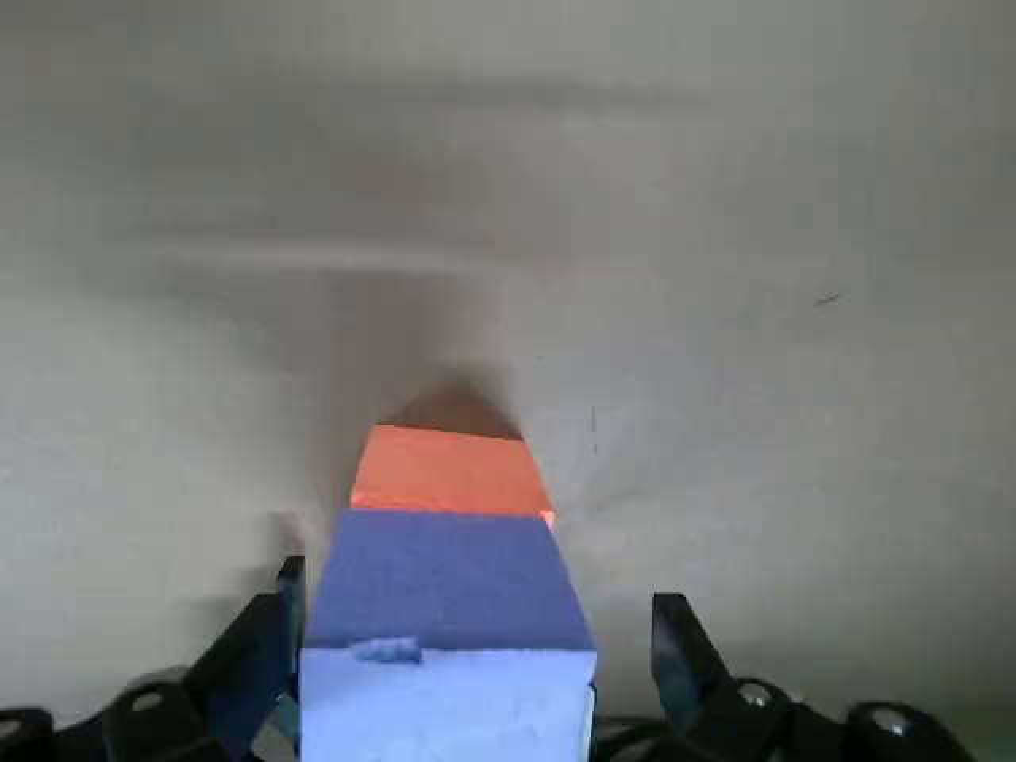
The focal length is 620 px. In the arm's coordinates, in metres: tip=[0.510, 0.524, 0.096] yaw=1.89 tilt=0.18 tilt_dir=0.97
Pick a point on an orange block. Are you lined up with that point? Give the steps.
Orange block: pixel (415, 469)
Spot straight below the gripper: (476, 598)
Offset right in the image ~ -0.017 m
Offset up in the image ~ 0.016 m
Image right, in the arm's axes = (cos(yaw), sin(yaw)) = (cos(1.89), sin(1.89)) = (-0.314, 0.949)
Image up, in the arm's axes = (-sin(yaw), cos(yaw)) = (-0.949, -0.314)
Move = offset right * image right + offset up * image up = -0.017 * (-0.314, 0.949) + 0.016 * (-0.949, -0.314) = (-0.010, -0.021) m
New position = tip + move = (0.510, 0.524) + (-0.010, -0.021) = (0.500, 0.503) m
Length of the move = sqrt((-0.010)**2 + (-0.021)**2) = 0.023 m
Lined up (within 0.02 m)? 0.023 >= 0.02, so no
